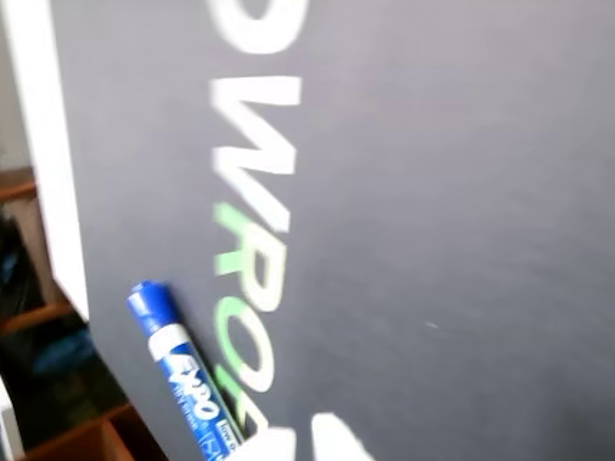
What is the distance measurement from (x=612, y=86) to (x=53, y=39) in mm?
288

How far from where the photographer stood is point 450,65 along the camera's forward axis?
102 mm

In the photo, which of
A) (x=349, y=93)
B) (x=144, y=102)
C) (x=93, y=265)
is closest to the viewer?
(x=349, y=93)

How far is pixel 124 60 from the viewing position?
0.215 metres

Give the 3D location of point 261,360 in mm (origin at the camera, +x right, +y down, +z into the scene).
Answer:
(-18, 50, 196)

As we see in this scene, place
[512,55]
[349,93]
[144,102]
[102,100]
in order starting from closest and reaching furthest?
[512,55]
[349,93]
[144,102]
[102,100]

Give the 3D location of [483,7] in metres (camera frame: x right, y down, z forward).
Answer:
(0.033, -0.042, 0.094)

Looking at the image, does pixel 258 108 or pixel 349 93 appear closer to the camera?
pixel 349 93

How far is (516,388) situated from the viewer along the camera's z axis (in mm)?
114

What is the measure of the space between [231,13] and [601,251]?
119mm

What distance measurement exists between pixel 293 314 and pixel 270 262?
1.9 centimetres

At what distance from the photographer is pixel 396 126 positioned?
0.117 metres

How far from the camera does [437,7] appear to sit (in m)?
0.101

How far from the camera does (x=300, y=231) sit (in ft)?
0.510

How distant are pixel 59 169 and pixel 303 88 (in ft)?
0.875

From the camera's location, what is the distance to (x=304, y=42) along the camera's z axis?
130 millimetres

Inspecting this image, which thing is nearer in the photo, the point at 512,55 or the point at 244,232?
the point at 512,55

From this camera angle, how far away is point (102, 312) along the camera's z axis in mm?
348

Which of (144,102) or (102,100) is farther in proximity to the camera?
(102,100)

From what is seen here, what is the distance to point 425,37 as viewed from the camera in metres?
0.105

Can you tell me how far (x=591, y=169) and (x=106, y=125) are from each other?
9.01 inches

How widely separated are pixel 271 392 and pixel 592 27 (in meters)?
0.161

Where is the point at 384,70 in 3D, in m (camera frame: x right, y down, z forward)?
(0.018, -0.037, 0.114)
